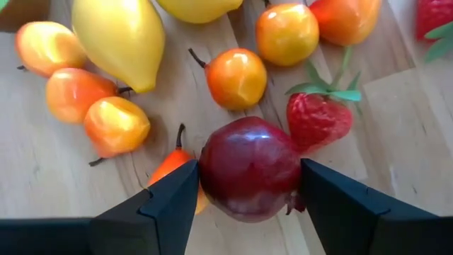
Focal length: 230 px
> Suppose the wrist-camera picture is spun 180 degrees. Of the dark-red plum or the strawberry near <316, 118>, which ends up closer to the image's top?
the dark-red plum
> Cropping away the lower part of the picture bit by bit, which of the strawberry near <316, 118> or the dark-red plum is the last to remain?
the strawberry
